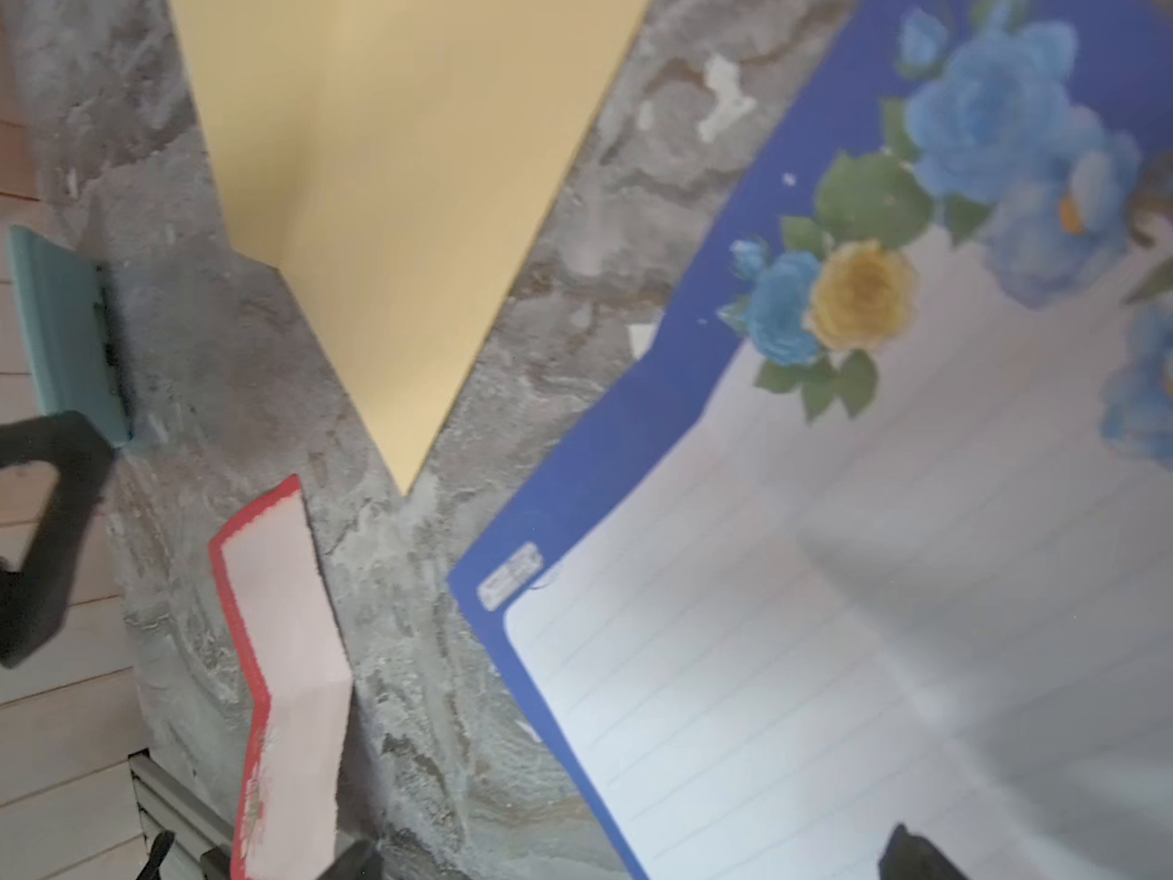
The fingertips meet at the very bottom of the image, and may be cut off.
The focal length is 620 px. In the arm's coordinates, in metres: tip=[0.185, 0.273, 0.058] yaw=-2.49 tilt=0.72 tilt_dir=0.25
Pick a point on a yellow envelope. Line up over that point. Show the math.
Yellow envelope: pixel (394, 105)
Spot straight below the gripper: (794, 737)
Offset right in the image ~ -0.134 m
Offset up in the image ~ 0.146 m
Image right, in the arm's axes = (cos(yaw), sin(yaw)) = (cos(-2.49), sin(-2.49)) = (-0.795, -0.606)
Image up, in the arm's axes = (-sin(yaw), cos(yaw)) = (0.606, -0.795)
Move = offset right * image right + offset up * image up = -0.134 * (-0.795, -0.606) + 0.146 * (0.606, -0.795) = (0.195, -0.035) m
Goal = tip + move = (0.185, 0.273) + (0.195, -0.035) = (0.380, 0.238) m
Distance to move = sqrt(0.195**2 + (-0.035)**2) = 0.198 m
Already lined up (within 0.02 m)? 0.198 >= 0.02, so no
